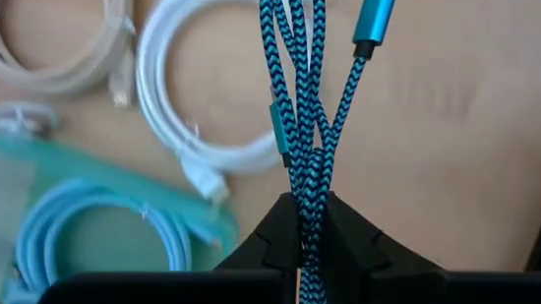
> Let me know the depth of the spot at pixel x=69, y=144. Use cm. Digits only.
24
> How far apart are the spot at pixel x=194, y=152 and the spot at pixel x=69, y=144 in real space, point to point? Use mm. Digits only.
106
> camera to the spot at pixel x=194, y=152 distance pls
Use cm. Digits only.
22
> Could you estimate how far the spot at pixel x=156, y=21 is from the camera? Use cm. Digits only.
22
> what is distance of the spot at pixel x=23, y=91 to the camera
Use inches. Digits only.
10
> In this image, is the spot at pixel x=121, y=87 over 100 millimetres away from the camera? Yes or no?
Yes.
